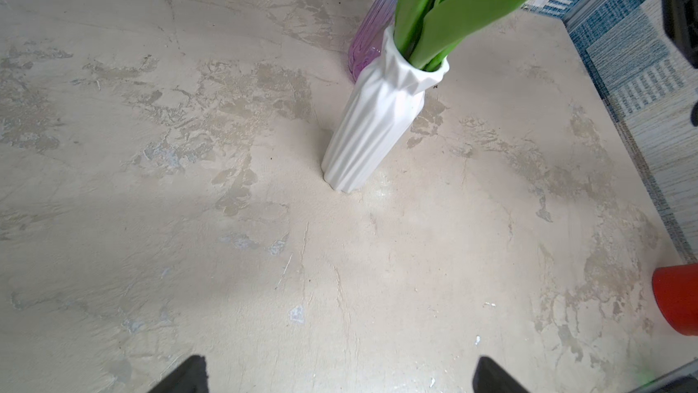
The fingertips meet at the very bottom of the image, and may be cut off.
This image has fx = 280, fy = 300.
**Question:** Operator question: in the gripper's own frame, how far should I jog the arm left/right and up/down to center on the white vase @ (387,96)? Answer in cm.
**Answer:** Shift 3.4 cm to the right and 6.7 cm up.

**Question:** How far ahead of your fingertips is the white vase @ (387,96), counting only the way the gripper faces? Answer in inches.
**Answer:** It's 6.5 in.

